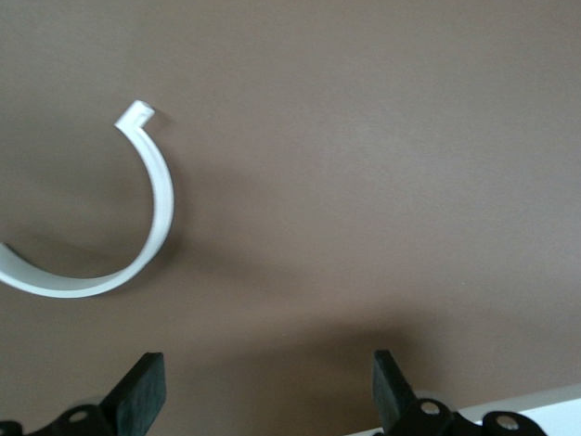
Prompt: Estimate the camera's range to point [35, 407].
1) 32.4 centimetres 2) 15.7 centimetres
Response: 1) 32.4 centimetres

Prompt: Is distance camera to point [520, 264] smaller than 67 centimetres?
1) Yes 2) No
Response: 1) Yes

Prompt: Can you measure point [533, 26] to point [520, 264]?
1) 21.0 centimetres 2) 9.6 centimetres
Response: 1) 21.0 centimetres

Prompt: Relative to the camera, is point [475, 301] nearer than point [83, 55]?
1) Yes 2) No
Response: 2) No

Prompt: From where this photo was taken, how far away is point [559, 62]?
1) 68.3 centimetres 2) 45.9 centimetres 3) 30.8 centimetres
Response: 3) 30.8 centimetres

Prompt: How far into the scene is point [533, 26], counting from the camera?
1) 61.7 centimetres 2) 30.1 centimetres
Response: 2) 30.1 centimetres

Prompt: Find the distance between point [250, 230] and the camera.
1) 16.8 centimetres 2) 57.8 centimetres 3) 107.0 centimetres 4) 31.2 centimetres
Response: 4) 31.2 centimetres

